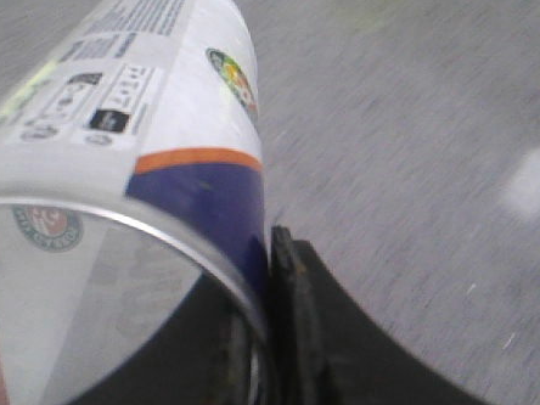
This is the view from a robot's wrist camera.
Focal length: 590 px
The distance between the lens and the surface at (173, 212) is 97 millimetres.
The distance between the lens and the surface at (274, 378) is 105 millimetres.
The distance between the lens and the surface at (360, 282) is 374 millimetres.
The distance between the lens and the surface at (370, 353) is 79 millimetres.
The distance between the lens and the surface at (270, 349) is 104 millimetres.
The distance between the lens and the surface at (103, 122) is 108 millimetres.
